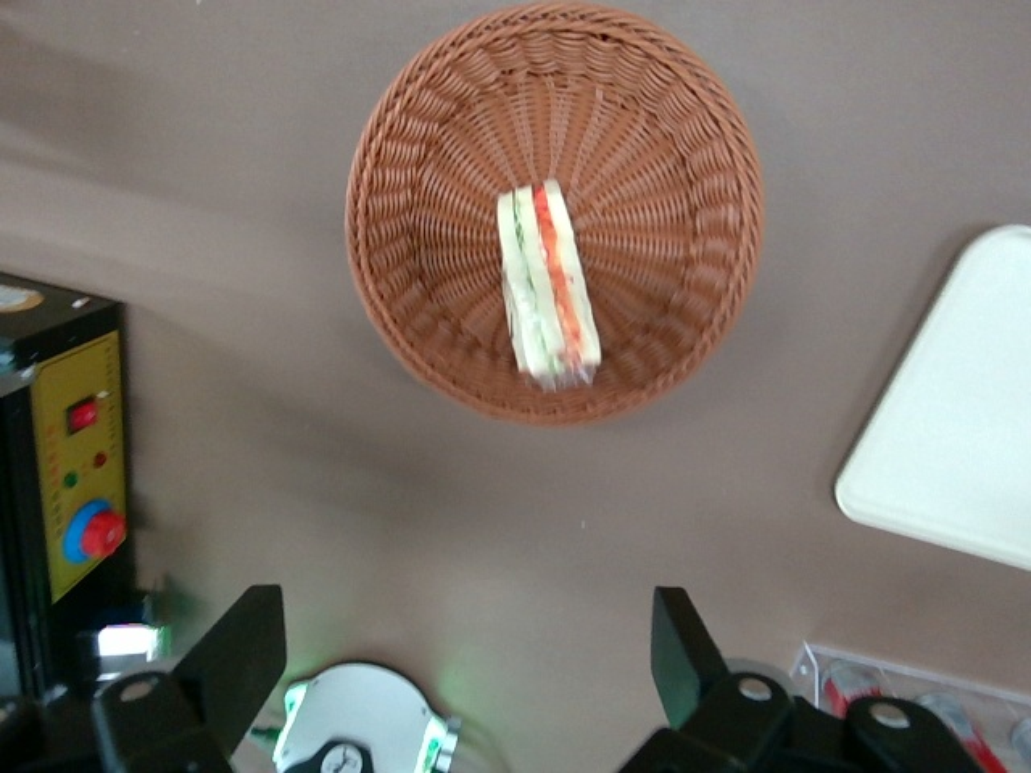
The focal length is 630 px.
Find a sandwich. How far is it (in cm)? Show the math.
Pixel: (550, 289)
Opposite edges: (505, 296), (583, 278)
Size in pixels = √((583 − 505)² + (296 − 278)²) = 80 px
Real size ≈ 5.5 cm
Depth = focal length × real size ÷ size in pixels = 630 × 5.5 ÷ 80 = 43.3 cm
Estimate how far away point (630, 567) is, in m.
0.61
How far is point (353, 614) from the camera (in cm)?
66.4
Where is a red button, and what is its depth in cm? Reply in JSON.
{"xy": [103, 535], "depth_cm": 56.1}
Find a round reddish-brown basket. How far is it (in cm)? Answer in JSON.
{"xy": [414, 308], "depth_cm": 49.9}
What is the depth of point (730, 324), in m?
0.46
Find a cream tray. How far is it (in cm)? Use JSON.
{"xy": [960, 419], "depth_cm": 52.0}
